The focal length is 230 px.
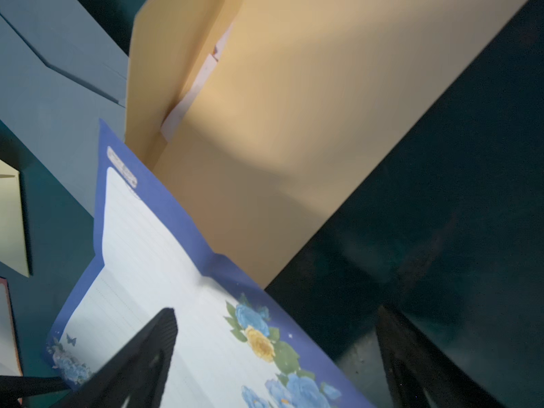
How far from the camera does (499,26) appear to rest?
0.255 ft

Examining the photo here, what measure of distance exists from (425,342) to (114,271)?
199 millimetres

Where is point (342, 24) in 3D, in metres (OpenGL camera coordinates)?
(0.030, 0.072, -0.096)

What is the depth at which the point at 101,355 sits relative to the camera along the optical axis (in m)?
0.21

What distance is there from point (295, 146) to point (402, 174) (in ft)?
0.16

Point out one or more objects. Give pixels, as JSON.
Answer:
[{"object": "sheet", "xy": [154, 275]}]

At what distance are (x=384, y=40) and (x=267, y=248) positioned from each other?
0.341ft

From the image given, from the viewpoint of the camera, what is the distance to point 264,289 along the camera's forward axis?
13.3 centimetres

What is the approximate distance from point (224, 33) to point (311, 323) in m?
0.15

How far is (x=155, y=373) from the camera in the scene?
0.269 ft

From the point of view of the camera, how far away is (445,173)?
9.2 cm

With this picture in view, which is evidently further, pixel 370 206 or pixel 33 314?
pixel 33 314

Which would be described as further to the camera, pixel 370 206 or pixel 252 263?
pixel 252 263

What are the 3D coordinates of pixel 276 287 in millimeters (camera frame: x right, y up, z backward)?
(3, -43, -130)

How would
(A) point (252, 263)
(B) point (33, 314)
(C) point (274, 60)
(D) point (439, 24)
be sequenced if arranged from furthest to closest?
(B) point (33, 314)
(A) point (252, 263)
(C) point (274, 60)
(D) point (439, 24)

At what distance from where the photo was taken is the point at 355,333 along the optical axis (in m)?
0.12

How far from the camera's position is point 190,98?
0.13 m

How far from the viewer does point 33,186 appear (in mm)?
222
